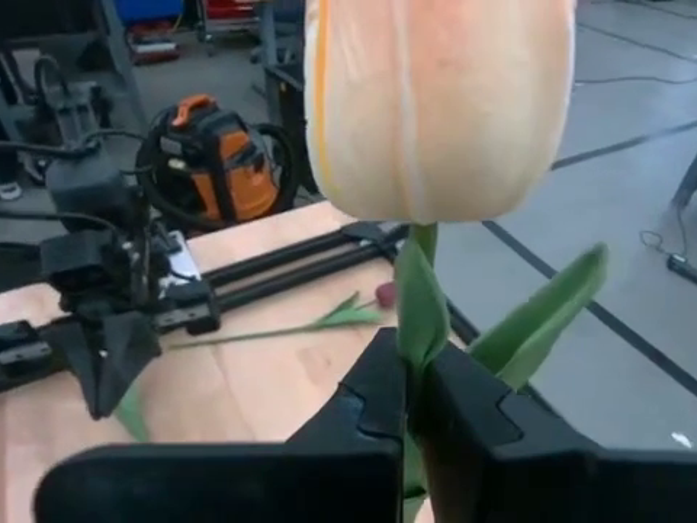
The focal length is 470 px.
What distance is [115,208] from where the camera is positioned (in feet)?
1.37

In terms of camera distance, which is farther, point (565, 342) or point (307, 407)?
point (565, 342)

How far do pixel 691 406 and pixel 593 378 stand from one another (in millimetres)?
324

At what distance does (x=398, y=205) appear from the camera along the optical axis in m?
0.09

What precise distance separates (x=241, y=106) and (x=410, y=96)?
3.24m

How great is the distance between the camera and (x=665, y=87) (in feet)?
11.91

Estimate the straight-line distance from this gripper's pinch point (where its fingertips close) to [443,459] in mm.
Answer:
35

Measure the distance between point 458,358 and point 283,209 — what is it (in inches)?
80.27

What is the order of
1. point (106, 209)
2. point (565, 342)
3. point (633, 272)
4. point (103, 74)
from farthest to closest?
1. point (103, 74)
2. point (633, 272)
3. point (565, 342)
4. point (106, 209)

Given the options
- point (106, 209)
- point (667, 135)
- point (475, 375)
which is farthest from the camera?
point (667, 135)

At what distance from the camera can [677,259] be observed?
2047mm

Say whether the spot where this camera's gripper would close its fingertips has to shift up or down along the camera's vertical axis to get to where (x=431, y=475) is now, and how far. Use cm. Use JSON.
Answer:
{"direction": "down", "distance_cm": 2.0}

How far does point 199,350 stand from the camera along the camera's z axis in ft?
2.04

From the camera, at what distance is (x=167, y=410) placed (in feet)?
1.83

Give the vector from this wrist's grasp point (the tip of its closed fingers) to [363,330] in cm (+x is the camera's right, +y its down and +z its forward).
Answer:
(0.7, 7.7, 54.6)

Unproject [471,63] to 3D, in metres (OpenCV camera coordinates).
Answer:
(0.020, -0.033, 0.076)

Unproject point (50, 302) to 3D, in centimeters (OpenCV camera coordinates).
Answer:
(-41.9, 5.8, 66.9)

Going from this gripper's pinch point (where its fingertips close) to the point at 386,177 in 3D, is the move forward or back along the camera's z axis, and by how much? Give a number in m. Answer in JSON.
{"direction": "back", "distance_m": 0.021}

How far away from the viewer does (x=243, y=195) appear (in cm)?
185.1

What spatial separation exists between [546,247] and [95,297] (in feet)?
6.87

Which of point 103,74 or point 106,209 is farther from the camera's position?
point 103,74

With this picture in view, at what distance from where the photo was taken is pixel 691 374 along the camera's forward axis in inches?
64.25

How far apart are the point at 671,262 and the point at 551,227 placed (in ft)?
1.78

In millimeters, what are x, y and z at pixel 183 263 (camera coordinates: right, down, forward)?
(-238, 3, 686)

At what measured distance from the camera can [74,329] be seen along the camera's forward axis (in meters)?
0.38

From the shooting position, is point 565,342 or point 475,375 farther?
point 565,342

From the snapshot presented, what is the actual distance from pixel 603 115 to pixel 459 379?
3.77m
